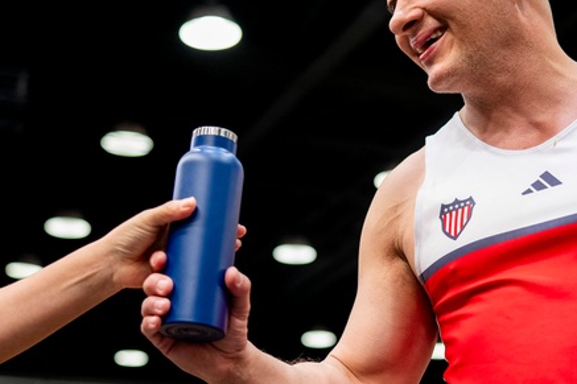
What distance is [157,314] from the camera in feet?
5.09

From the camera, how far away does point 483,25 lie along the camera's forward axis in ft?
6.06

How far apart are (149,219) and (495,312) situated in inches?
20.6

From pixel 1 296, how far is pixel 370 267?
625 mm

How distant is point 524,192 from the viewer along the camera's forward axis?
66.9 inches

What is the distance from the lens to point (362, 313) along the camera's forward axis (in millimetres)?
1954

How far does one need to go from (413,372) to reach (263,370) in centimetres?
38

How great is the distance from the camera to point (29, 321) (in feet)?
5.54

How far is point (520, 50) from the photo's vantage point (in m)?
1.87

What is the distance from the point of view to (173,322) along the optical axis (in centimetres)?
154

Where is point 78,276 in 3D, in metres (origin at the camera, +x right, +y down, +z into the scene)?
(-0.31, 0.12, 1.70)

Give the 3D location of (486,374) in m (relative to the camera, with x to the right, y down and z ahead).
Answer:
(0.29, 0.27, 1.64)

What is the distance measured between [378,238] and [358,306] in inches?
5.0

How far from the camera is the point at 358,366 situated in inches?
75.6

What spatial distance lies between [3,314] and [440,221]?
0.68 metres

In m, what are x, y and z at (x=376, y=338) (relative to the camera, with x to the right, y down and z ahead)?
(0.15, 0.25, 1.93)

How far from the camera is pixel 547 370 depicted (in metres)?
1.56
